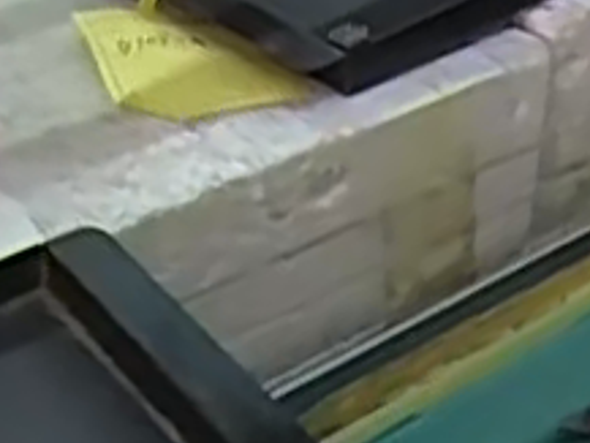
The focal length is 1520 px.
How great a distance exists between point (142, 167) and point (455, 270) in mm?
216

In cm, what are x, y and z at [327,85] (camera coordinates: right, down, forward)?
(1.6, -6.6, 73.6)

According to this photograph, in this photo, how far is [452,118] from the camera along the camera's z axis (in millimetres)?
753

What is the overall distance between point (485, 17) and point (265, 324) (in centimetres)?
20.0

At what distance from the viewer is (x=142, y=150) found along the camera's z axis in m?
0.69

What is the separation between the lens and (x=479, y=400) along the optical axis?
64.9cm

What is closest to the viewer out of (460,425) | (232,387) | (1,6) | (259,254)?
(232,387)

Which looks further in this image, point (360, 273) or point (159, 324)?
point (360, 273)

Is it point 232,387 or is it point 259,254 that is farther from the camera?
point 259,254

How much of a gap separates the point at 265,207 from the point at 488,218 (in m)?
0.17

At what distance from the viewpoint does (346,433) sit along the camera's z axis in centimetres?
61.8

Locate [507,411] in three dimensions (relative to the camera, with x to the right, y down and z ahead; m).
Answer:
(0.091, 0.082, 0.651)

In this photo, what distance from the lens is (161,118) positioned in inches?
28.28

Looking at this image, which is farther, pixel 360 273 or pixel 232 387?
pixel 360 273

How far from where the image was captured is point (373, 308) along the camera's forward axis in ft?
2.57

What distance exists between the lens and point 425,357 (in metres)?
0.64

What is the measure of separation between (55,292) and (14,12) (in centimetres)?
24.6

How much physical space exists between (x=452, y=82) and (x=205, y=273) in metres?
0.16

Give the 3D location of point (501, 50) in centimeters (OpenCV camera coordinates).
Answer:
(10.7, -8.9, 77.7)

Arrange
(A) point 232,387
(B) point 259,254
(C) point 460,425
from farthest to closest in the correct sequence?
(B) point 259,254
(C) point 460,425
(A) point 232,387

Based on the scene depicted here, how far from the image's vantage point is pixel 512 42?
78.4 cm

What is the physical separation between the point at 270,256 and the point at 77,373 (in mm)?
154

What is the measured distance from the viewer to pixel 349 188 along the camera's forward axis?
0.74 m
